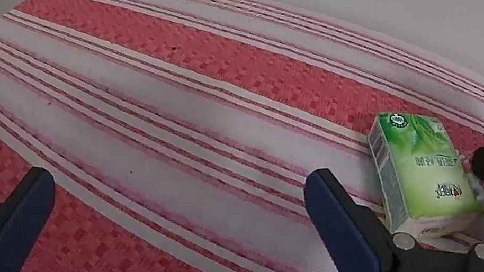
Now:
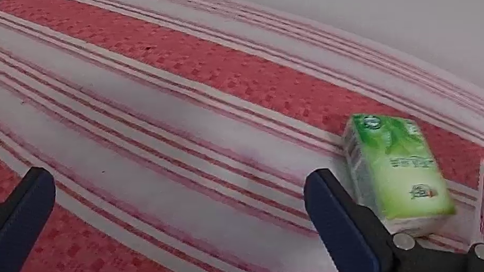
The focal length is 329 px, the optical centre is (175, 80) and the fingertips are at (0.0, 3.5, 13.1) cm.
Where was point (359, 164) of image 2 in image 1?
[385, 163]
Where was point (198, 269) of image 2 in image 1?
[225, 268]
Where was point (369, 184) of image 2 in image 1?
[395, 183]
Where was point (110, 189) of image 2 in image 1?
[138, 189]
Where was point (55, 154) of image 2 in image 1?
[82, 154]
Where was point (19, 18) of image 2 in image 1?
[43, 20]
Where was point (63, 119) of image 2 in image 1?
[89, 119]
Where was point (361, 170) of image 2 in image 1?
[387, 168]
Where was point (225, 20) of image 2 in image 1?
[250, 19]
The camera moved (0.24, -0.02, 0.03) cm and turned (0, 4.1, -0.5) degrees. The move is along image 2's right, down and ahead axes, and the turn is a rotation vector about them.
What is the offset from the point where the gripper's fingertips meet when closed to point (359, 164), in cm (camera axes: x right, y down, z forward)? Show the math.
Same point in image 1: (385, 163)
Lens distortion: too large to triangulate
Depth by eye ≈ 16.5 cm
Right of the camera ≈ 10.7 cm
Down from the camera ≈ 4.9 cm
Offset = (right, down, depth) - fingertips = (10.7, 4.9, 16.5) - (0.0, 3.5, 13.1) = (10.7, 1.4, 3.4) cm
Between the fingers? no
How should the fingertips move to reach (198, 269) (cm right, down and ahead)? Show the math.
Same point in image 1: (225, 268)
Lens distortion: too large to triangulate
Depth by eye ≈ 13.8 cm
Right of the camera ≈ 1.1 cm
Down from the camera ≈ 9.0 cm
Offset = (right, down, depth) - fingertips = (1.1, 9.0, 13.8) - (0.0, 3.5, 13.1) = (1.1, 5.5, 0.7) cm
Between the fingers? no
